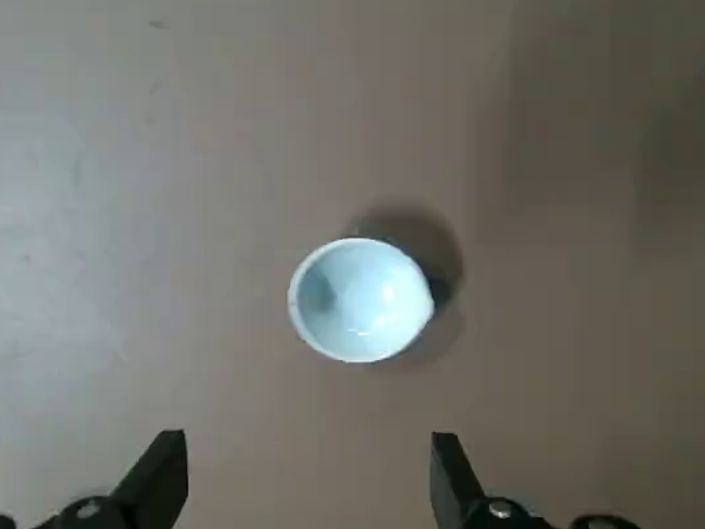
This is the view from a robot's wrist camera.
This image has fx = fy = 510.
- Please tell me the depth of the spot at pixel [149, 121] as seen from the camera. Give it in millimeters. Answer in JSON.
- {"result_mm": 240}
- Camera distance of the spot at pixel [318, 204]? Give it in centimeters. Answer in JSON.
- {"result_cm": 25.2}
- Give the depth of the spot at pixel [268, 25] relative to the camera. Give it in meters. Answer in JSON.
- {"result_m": 0.223}
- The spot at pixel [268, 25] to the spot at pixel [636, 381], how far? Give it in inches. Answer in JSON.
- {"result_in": 10.4}
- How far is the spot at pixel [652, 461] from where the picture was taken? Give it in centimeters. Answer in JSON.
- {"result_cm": 29.9}
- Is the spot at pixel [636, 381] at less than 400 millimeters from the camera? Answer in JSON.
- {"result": true}
